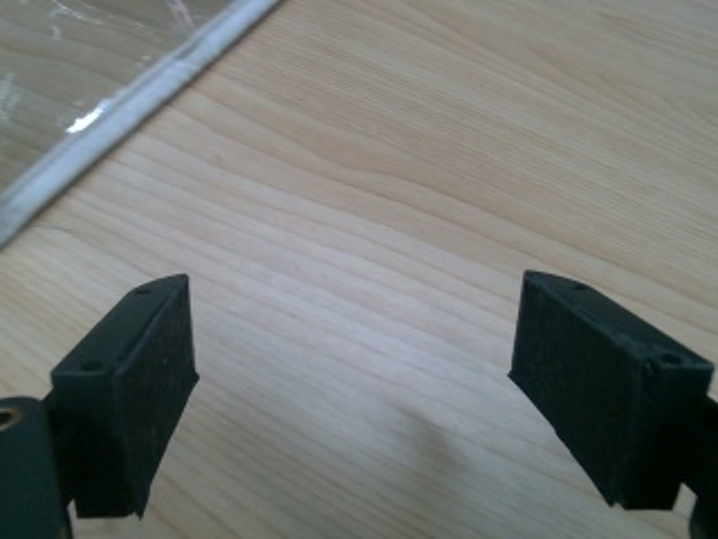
Comparing the spot at pixel x=582, y=506 with the spot at pixel x=663, y=41, the nearer to the camera is the spot at pixel x=582, y=506.
From where the picture was taken, the spot at pixel x=25, y=270 is about 125 millimeters away.
Measured from the camera, the spot at pixel x=474, y=140 is 185 millimeters away.
A string stretched from the spot at pixel x=25, y=270 to the spot at pixel x=12, y=189 would measure 30 millimeters.
As for the spot at pixel x=418, y=106 and the spot at pixel x=12, y=189, the farther away is the spot at pixel x=418, y=106.
